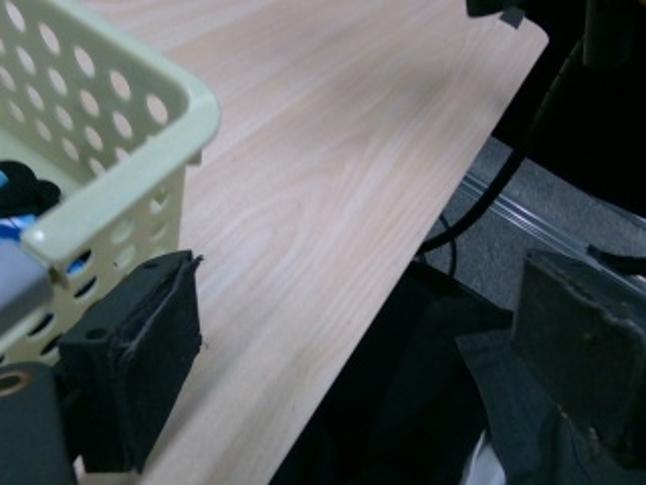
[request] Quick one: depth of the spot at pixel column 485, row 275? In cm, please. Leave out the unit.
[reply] 112.7
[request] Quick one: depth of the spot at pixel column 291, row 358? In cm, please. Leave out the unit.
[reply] 17.5
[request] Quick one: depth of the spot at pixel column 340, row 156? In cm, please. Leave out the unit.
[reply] 25.2
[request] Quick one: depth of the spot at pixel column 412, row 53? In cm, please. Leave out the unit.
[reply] 34.2
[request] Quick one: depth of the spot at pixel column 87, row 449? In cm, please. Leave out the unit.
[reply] 6.4
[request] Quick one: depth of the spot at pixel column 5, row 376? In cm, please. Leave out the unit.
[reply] 6.2
